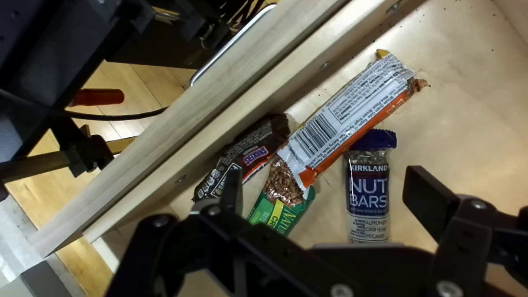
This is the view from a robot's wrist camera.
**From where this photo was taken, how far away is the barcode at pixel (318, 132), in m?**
0.241 m

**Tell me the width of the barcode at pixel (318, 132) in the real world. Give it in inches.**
1.2 in

